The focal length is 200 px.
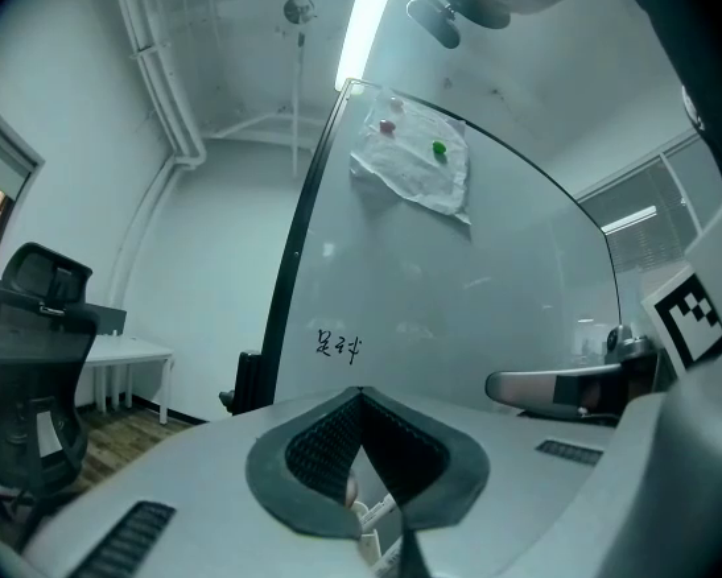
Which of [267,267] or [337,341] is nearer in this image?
[337,341]

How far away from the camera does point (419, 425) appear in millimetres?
61

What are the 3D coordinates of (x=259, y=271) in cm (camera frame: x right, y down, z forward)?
(-96.9, -17.1, 177.8)

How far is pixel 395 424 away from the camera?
0.229 ft

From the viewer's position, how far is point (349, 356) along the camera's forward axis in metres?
0.203

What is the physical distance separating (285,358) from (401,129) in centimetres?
39.8

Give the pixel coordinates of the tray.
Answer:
(374,535)

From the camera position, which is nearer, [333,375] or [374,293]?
[333,375]

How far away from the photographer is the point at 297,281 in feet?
0.678

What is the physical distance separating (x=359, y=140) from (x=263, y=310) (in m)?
1.773

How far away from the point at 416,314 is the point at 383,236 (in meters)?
0.103

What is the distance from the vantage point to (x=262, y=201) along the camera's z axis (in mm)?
1899

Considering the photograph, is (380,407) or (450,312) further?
(450,312)

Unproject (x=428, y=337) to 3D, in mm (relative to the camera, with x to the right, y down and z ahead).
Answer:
(80, 58, 227)

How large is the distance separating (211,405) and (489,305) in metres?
2.262

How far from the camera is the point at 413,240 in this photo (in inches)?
9.81

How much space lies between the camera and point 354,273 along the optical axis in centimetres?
22.2

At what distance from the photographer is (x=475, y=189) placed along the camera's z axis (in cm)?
30.5
